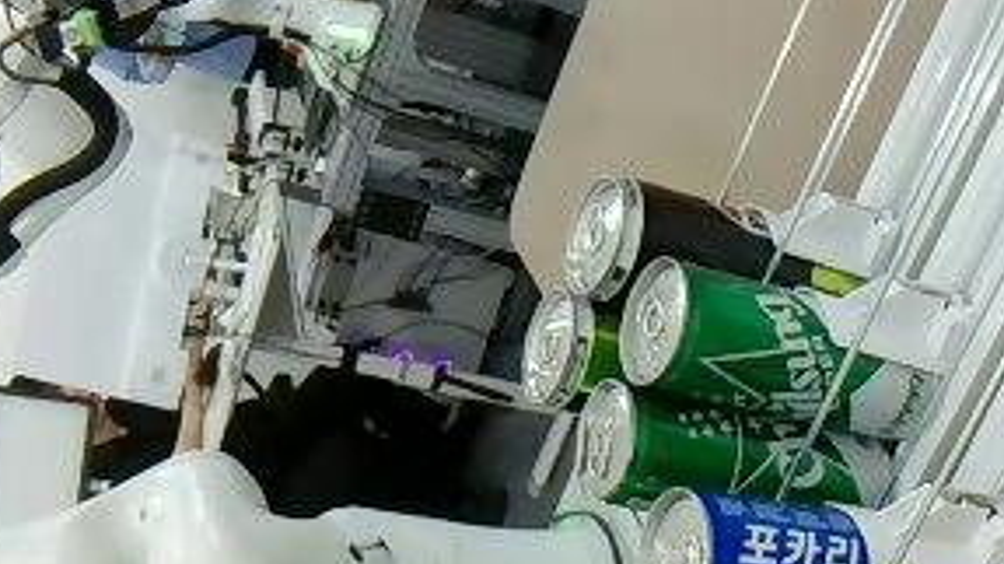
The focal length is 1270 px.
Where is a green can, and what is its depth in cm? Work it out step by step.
Pixel: (715, 341)
Edge pixels: (763, 416), (796, 291)
Size in the image = sqrt((796 - 763)^2 + (416 - 291)^2) = 129 px
Actual size: about 5.2 cm
Distance from the camera = focal length * actual size / size in the image = 1270 * 5.2 / 129 = 51.2 cm
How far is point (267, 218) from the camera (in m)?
2.59
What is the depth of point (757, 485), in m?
0.52
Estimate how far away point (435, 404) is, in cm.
348.9
